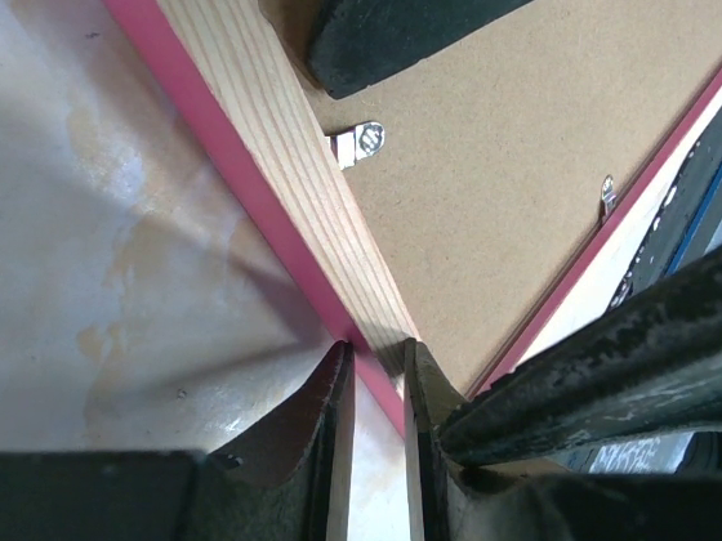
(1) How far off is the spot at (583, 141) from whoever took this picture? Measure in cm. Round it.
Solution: Its depth is about 21 centimetres.
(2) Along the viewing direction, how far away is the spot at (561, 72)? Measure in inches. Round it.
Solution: That's 7 inches.
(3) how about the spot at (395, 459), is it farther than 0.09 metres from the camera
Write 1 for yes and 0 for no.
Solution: 1
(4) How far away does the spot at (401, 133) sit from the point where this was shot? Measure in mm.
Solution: The camera is 142 millimetres from the spot at (401, 133).
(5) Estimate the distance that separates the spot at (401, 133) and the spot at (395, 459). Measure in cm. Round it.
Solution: Close to 12 centimetres.
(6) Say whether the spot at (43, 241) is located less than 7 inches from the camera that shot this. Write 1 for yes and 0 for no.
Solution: 1
